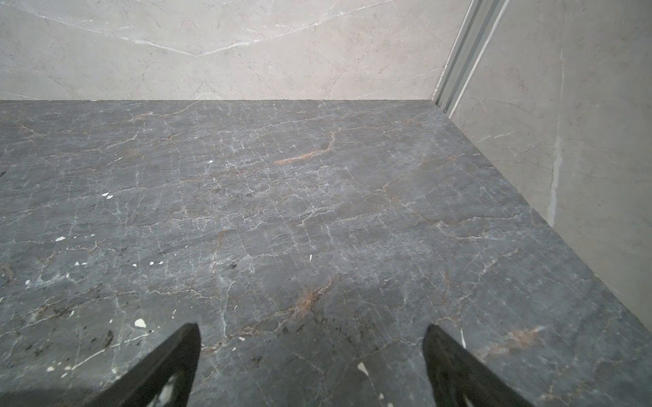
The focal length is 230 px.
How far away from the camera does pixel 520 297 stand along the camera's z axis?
0.627 ft

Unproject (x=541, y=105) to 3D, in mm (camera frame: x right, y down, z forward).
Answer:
(304, -121, 301)

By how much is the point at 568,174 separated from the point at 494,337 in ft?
0.786

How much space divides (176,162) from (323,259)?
214mm

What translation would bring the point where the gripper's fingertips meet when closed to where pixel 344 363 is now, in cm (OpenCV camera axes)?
(2.4, 5.2, 6.2)

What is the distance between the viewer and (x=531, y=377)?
155 mm

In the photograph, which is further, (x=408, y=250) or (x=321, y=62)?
(x=321, y=62)

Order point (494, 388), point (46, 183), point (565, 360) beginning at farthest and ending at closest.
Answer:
point (46, 183) > point (565, 360) > point (494, 388)

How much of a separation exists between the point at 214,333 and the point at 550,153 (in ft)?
1.394

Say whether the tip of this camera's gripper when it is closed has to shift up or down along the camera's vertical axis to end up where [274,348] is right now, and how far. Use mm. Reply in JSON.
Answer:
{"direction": "down", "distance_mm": 44}

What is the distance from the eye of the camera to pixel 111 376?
14.5cm

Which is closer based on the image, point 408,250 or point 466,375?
point 466,375

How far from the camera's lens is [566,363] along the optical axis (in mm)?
162

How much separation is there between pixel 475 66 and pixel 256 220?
0.442 meters

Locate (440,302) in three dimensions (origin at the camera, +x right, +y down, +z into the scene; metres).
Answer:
(0.106, 0.075, 0.185)

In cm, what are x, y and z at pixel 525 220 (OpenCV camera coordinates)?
(23.3, 1.7, 24.7)

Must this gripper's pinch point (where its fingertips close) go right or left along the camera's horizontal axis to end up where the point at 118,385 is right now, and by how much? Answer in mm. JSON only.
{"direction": "left", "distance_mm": 48}

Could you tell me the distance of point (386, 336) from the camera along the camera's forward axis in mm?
167

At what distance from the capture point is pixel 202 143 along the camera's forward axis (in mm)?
310

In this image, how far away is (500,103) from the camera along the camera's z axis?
35.3cm

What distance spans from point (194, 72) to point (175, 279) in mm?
336

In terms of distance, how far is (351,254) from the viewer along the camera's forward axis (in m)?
0.211

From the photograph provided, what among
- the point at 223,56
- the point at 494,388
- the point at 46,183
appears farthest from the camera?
the point at 223,56

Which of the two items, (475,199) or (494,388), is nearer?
(494,388)

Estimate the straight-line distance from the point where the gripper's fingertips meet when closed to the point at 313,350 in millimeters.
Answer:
80

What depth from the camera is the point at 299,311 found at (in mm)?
176

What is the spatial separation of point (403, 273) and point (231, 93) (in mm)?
389
